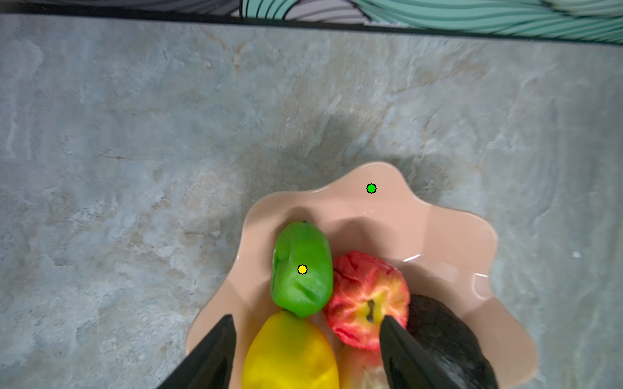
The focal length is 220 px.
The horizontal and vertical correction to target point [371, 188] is 2.2 in to the right and 0.6 in up.
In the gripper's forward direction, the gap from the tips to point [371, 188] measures 4.1 in.
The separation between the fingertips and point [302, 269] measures 2.2 in.
